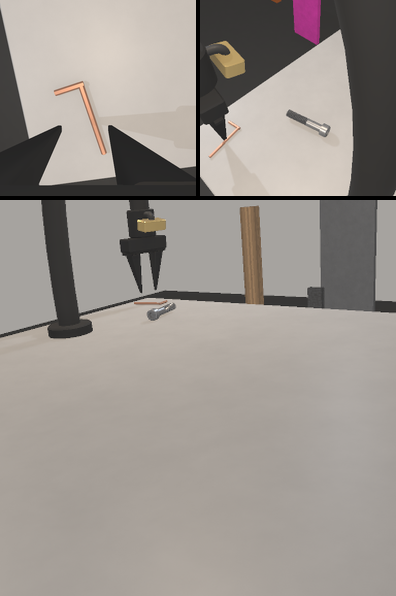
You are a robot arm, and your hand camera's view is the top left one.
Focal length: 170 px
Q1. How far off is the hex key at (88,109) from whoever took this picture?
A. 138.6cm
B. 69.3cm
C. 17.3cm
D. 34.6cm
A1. C.

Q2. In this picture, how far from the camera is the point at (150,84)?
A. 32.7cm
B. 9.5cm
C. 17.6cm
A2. C.

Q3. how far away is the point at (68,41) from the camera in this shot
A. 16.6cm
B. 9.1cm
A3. A.

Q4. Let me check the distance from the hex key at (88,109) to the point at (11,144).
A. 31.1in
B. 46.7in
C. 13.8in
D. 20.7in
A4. B.

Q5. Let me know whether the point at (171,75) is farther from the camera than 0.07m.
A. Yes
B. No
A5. A.

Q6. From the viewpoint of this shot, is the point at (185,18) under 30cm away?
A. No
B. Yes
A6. B.

